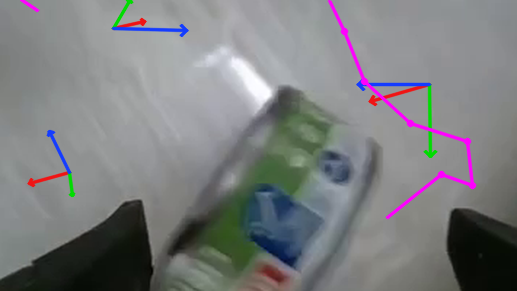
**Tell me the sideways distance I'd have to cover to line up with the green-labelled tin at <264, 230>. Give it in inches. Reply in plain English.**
Roughly 0.4 inches to the left for the green-labelled tin at <264, 230>.

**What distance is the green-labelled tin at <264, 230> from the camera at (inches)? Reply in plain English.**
Somewhere near 4.1 inches.

